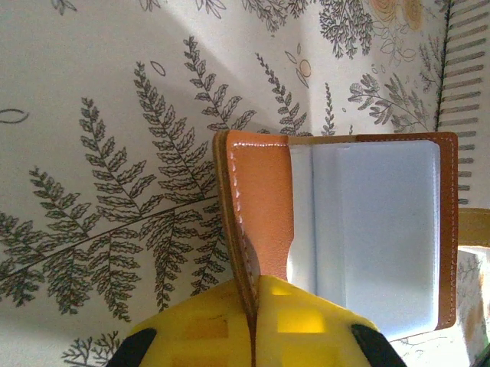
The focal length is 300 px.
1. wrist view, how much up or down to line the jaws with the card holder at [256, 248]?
Should be 1.4 centimetres up.
